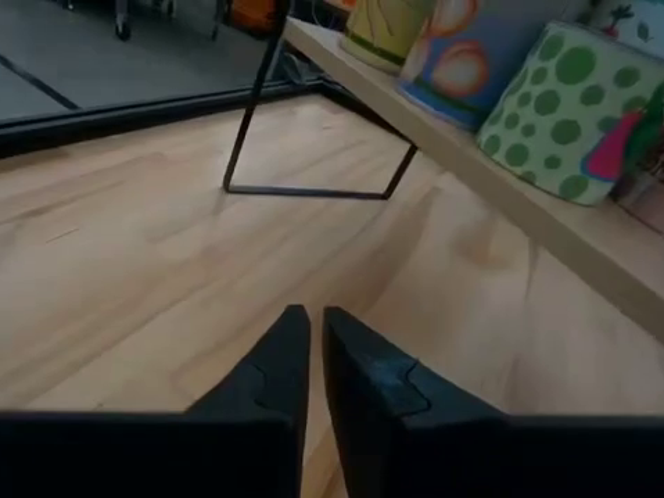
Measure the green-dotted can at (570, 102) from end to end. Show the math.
Actual span ≈ 6.0 cm
Edges: (520, 70), (645, 152)
Span in the image = sqrt((645 - 520)^2 + (152 - 70)^2) = 149 px
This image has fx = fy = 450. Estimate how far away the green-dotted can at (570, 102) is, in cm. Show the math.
Depth = focal length * actual span / span in the image = 450 * 6.0 / 149 = 18.1 cm
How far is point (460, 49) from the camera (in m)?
0.209
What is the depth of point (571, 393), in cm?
33.3
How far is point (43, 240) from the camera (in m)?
0.274
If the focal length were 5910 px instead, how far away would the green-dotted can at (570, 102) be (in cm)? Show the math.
Depth = focal length * actual span / span in the image = 5910 * 6.0 / 149 = 238.0 cm
